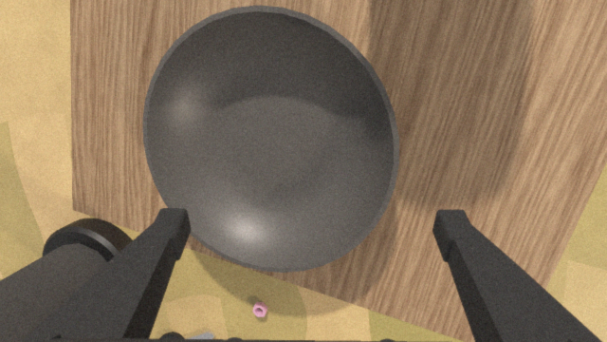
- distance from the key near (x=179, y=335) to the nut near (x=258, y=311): 8.2 centimeters
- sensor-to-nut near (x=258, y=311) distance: 30.4 centimeters
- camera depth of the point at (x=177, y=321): 33.2 centimeters
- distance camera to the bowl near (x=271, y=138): 25.7 centimeters
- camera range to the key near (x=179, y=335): 33.4 centimeters
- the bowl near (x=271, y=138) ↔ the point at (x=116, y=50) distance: 12.6 centimeters
